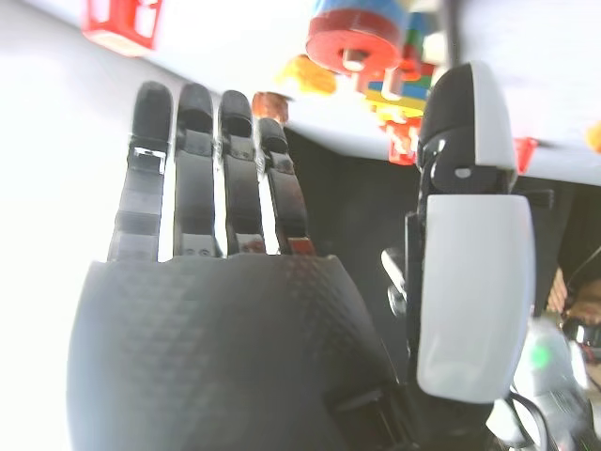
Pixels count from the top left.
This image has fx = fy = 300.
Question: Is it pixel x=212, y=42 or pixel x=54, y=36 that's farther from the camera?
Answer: Pixel x=54, y=36.

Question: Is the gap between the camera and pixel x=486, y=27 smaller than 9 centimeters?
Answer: No.

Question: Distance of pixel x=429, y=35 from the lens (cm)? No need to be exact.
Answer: Approx. 17 centimeters.

